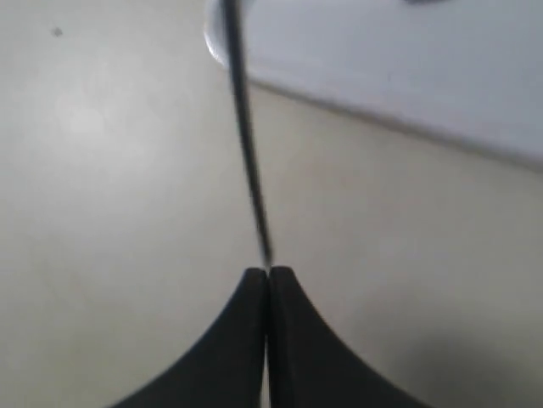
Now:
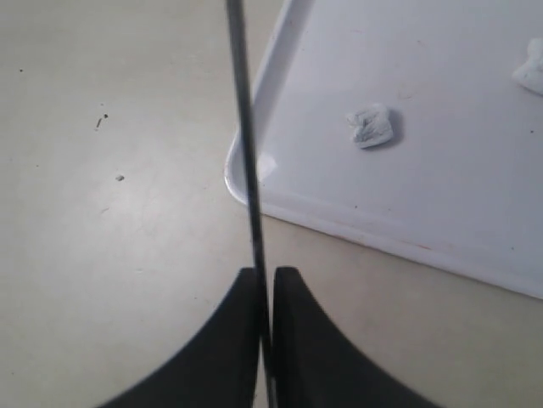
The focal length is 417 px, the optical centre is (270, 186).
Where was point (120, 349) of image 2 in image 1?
[32, 212]
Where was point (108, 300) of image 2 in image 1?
[14, 146]
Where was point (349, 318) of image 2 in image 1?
[366, 180]
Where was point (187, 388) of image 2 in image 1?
on the gripper
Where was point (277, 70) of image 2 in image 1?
out of view
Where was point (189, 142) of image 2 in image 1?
out of view
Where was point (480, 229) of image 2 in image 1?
out of view
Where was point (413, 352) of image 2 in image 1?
[458, 229]
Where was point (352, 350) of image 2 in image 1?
on the gripper
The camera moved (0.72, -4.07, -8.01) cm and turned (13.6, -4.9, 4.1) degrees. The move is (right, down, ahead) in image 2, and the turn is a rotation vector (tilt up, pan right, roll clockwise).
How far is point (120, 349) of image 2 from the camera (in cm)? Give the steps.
Match in image 1: (32, 212)
Lens distortion: small
With the camera's turn undone = (32, 212) rotated by (-13.6, 4.9, -4.1) degrees = (73, 327)
Shift in x = 73 − 120 = -47 px
Pixels from centre = 73 − 270 = -197 px
Depth = (focal length × move right − pixels from centre × move ahead) / shift = (417 × 0.72 − (-197) × (-8.01)) / (-47) = (300.24 − 1577.97) / (-47) = -1277.73 / (-47) = 27.2 cm
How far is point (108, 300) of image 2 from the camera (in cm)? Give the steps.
Match in image 1: (14, 146)
Lens distortion: small
With the camera's turn undone = (14, 146) rotated by (-13.6, 4.9, -4.1) degrees = (60, 262)
Shift in x = 60 − 108 = -48 px
Pixels from centre = 60 − 270 = -210 px
Depth = (focal length × move right − pixels from centre × move ahead) / shift = (417 × 0.72 − (-210) × (-8.01)) / (-48) = (300.24 − 1682.1) / (-48) = -1381.86 / (-48) = 28.8 cm
